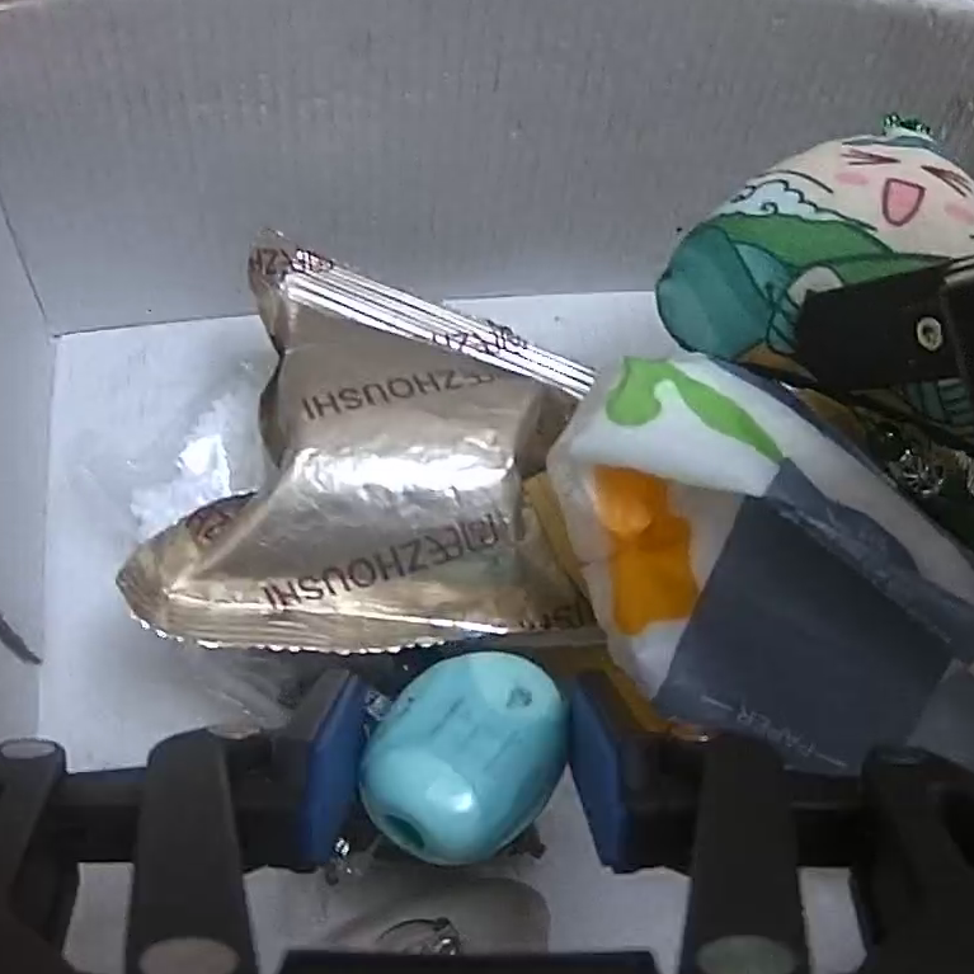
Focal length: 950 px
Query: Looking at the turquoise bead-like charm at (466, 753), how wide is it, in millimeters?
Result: 27
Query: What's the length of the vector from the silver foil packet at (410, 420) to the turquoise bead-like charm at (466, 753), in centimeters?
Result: 6.5
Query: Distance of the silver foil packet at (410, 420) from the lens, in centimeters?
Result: 17.3
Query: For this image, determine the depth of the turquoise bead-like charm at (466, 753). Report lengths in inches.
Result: 5.2
